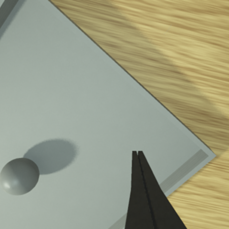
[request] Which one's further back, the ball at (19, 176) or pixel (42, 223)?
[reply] Pixel (42, 223).
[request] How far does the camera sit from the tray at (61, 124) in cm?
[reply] 25cm.
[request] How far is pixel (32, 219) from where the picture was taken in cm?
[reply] 29cm.
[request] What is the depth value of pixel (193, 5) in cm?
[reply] 20cm.
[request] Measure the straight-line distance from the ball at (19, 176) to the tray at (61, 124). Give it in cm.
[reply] 7cm.
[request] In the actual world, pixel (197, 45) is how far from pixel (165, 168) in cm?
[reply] 15cm.
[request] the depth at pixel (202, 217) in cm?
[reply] 28cm.
